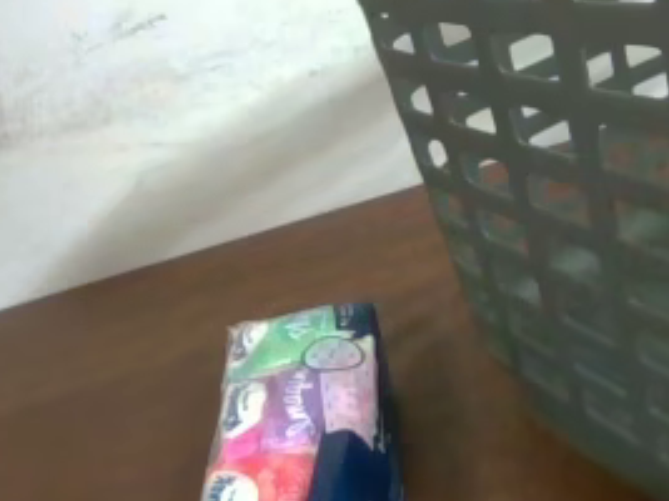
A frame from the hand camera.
Prompt: Between point (600, 379) and point (174, 336), what's the distance, in metres? Answer in JSON.
Response: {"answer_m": 0.317}

Prompt: For point (6, 164) and point (600, 379), whose distance to the camera is larger? Answer in JSON.
Response: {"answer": "point (6, 164)"}

Prompt: From point (344, 56), how far is point (552, 432), in metres? Answer in JSON.
Response: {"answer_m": 0.329}

Prompt: Tell me the distance from the viewpoint to point (344, 56). I need it in metres. Answer in JSON.
Response: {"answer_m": 0.585}

Prompt: For my depth test, please say which of point (174, 336) and point (552, 432) is the farther object. Answer in JSON.
Response: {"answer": "point (174, 336)"}

